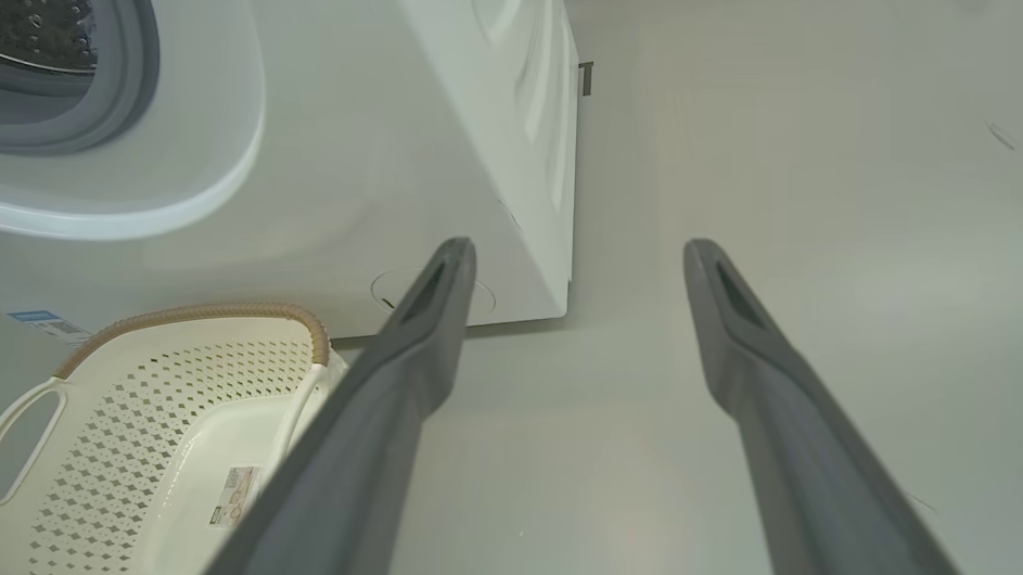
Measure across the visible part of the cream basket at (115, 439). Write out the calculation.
Real span ≈ 19.1 cm
Opposite edges: (39, 385), (217, 511)
Apparent span = √((217 - 39)² + (511 - 385)²) = 218 px
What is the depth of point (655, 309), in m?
0.530
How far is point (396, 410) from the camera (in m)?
0.076
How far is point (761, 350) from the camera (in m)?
0.085
